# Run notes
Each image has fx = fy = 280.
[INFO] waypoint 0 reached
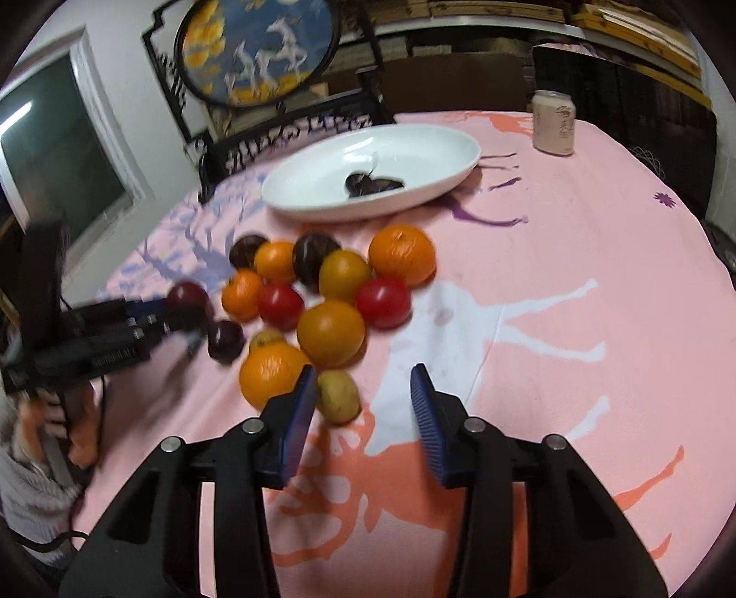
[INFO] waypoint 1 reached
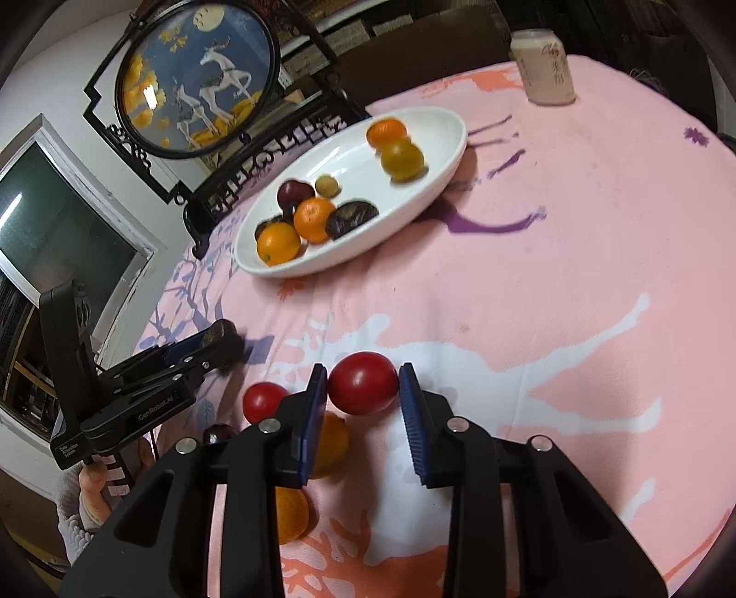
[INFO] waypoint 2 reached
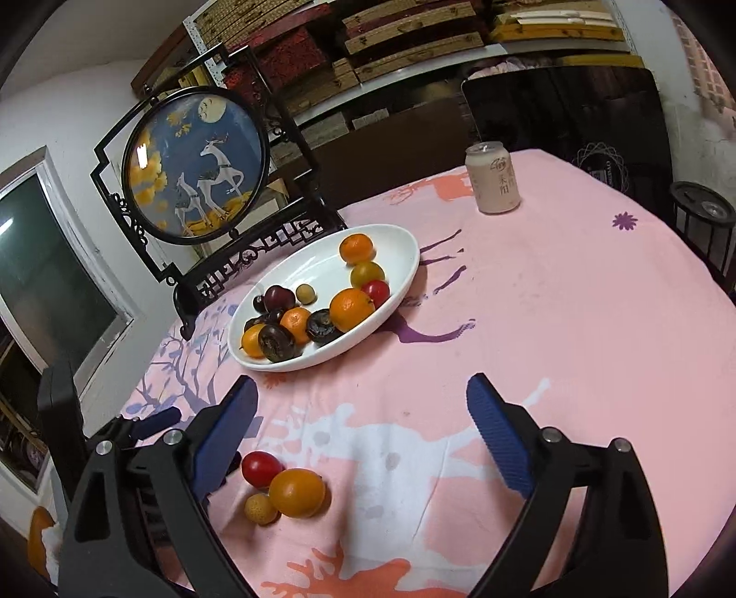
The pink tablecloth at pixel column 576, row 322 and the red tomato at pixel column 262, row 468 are 26 cm apart.
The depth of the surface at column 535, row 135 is 77 cm.
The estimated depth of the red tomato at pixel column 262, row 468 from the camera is 18 cm.
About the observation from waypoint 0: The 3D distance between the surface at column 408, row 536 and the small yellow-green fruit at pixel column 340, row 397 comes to 8 cm.
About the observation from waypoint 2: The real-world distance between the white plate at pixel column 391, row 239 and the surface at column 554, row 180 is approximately 28 cm.
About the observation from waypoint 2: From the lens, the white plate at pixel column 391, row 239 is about 36 cm away.
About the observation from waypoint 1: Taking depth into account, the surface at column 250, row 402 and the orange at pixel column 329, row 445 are 6 cm apart.
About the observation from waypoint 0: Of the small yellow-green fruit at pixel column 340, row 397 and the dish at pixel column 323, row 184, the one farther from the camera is the dish.
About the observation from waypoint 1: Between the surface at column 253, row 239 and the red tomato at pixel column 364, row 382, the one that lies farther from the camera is the surface at column 253, row 239.
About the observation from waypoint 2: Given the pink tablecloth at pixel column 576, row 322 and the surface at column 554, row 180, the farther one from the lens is the surface at column 554, row 180.
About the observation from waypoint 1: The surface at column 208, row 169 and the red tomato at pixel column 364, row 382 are 162 cm apart.
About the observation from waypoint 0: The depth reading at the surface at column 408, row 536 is 9 cm.
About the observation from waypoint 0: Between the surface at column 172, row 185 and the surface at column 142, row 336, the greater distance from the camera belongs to the surface at column 172, row 185.
